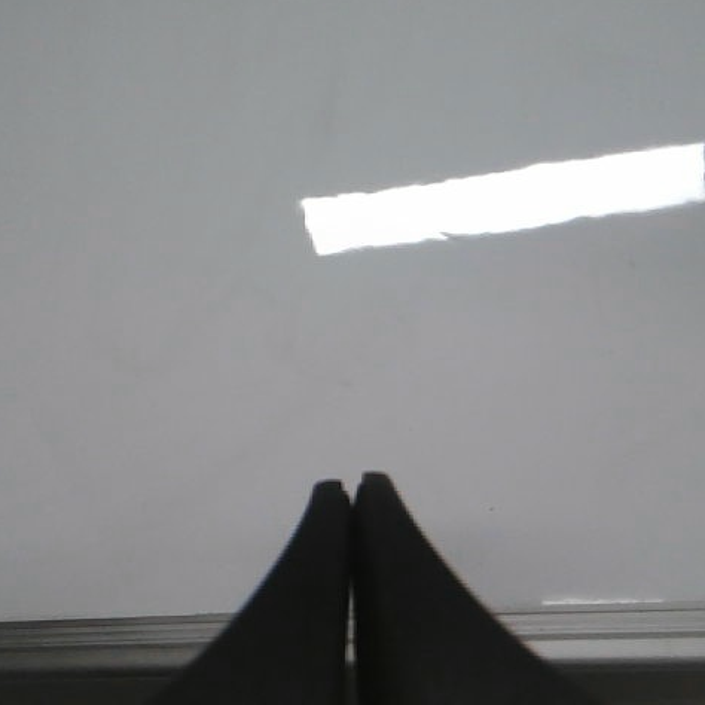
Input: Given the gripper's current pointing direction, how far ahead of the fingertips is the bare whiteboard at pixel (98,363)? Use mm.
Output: 196 millimeters
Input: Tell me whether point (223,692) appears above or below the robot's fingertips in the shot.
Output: below
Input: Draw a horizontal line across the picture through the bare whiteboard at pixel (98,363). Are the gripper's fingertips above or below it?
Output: below
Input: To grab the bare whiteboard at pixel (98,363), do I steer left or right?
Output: left
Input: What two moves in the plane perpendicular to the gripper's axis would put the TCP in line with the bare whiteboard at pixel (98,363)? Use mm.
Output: left by 109 millimeters, down by 53 millimeters
